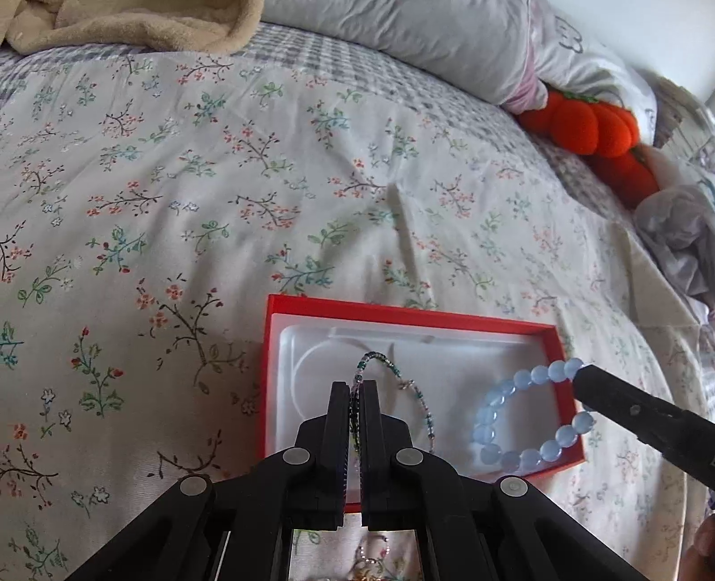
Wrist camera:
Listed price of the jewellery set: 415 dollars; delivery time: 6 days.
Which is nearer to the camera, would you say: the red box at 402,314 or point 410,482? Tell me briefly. Going with point 410,482.
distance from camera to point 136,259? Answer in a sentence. I'd say 17.5 centimeters.
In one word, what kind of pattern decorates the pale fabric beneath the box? Floral
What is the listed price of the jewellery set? 415 dollars
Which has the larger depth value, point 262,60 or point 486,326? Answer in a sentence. The more distant is point 262,60.
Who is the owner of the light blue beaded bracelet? The photo does not show who owns the bracelet.
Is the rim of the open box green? No, the rim of the box is red.
